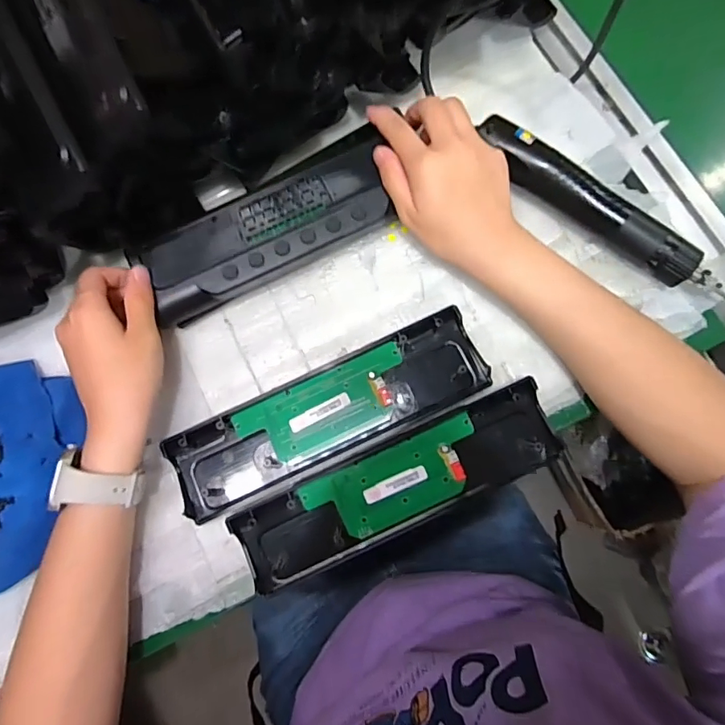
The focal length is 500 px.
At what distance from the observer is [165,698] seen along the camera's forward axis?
105.5 cm

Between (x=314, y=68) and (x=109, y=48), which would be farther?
(x=314, y=68)

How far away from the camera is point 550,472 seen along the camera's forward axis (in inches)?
43.46

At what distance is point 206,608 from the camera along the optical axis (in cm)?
37.3

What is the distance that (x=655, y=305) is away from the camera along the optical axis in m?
0.397

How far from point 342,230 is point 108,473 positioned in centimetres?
24.1

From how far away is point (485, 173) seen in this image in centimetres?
36.0

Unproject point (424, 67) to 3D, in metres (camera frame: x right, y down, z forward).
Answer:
(0.048, -0.228, 0.386)

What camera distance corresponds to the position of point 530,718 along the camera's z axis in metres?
0.249

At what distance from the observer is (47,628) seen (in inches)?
12.35

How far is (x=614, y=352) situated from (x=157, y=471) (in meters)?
0.349

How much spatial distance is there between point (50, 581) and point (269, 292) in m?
0.252

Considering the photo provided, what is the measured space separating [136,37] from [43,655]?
0.391 meters

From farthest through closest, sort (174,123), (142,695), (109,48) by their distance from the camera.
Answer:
(142,695), (174,123), (109,48)

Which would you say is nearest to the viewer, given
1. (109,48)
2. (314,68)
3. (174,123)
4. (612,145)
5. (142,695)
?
(109,48)

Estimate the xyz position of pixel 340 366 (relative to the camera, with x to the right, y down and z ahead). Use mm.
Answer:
(-17, 3, 392)

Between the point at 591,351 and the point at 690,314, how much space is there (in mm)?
113

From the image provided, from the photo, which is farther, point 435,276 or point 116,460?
point 435,276

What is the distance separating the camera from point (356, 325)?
1.325 feet

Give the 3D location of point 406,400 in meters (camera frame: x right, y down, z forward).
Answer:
(0.034, 0.029, 0.382)

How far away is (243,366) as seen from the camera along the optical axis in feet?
1.326

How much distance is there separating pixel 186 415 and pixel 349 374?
134 mm
